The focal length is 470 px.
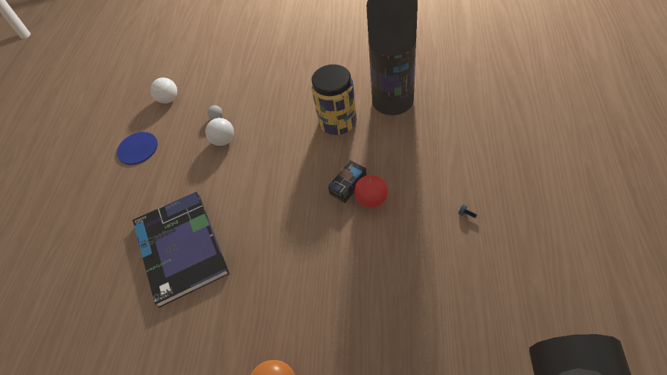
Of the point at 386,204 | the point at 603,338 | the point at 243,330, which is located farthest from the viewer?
the point at 386,204

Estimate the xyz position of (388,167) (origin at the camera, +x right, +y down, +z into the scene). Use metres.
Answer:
(0.106, -0.038, 0.901)

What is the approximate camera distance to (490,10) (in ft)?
3.720

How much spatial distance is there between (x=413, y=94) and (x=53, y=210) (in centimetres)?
75.8

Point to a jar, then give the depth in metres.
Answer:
(334, 99), 0.873 metres

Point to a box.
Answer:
(346,181)

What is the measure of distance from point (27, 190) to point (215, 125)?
0.417 metres

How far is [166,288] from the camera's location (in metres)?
0.790

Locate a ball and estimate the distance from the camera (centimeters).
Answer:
(219, 132), 93.7 centimeters

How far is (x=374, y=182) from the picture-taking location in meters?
0.818

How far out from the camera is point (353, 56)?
109.4 cm

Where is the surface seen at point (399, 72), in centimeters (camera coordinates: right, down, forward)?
(12.4, -21.6, 88.2)

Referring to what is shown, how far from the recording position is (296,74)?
107.9 centimetres

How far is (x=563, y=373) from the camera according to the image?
1.353 ft

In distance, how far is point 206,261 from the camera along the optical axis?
811 mm

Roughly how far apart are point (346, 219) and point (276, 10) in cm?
67.0

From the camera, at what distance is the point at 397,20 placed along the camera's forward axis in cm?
78.8

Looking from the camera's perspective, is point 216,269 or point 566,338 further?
point 216,269

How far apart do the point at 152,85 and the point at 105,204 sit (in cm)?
28.3

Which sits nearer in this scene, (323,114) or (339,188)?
(339,188)

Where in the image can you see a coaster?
(137, 148)
